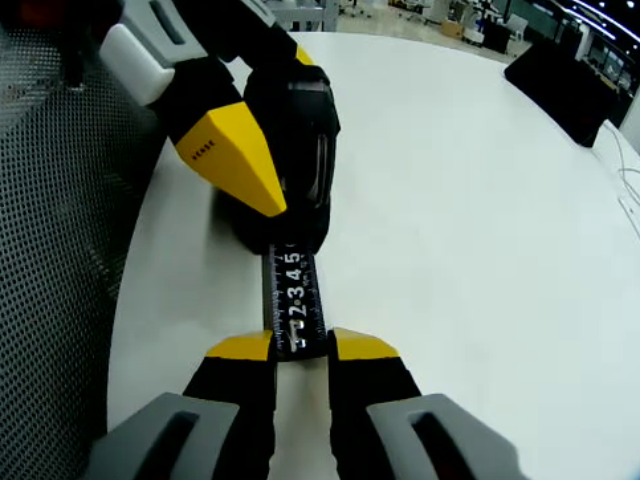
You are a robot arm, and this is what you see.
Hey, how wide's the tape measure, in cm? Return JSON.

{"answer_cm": 2.4}

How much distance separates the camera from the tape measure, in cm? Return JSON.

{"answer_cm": 13.2}

